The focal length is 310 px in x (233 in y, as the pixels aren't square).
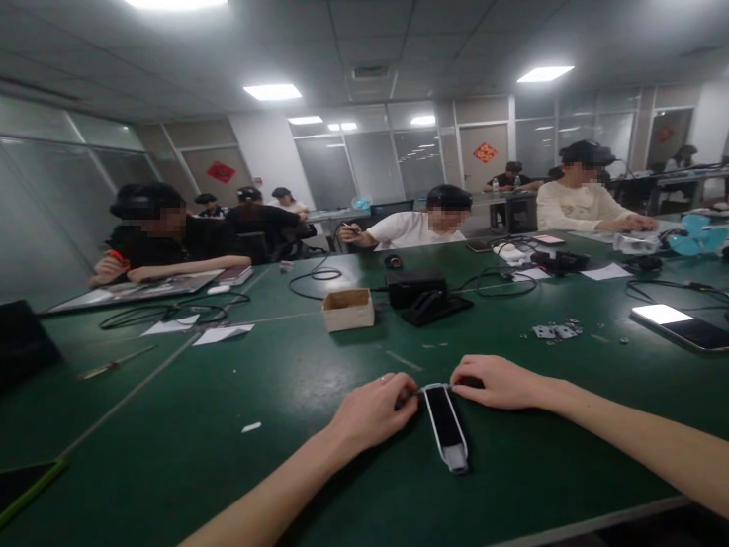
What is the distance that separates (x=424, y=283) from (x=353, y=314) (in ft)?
0.61

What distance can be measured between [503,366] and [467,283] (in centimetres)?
48.9

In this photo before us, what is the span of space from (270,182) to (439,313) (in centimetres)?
631.0

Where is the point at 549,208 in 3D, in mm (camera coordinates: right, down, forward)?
(926, -437, 1412)

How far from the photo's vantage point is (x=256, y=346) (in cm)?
70.4

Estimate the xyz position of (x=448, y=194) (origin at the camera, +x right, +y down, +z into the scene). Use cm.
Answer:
(33.9, -42.3, 121.3)

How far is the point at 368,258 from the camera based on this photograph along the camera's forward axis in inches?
52.36

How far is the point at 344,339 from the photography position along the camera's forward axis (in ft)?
2.19

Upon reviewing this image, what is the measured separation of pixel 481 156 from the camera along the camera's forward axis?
215.52 inches

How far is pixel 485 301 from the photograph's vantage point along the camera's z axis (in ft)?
2.27

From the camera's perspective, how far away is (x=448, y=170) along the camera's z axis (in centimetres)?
536.1

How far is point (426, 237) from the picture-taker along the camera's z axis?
55.55 inches

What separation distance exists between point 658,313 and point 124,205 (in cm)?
166.1

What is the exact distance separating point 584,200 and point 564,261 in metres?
0.90

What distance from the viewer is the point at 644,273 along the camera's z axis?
0.69m

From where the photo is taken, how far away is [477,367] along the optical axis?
1.283ft

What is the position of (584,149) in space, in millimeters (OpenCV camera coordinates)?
(985, -743, 1230)
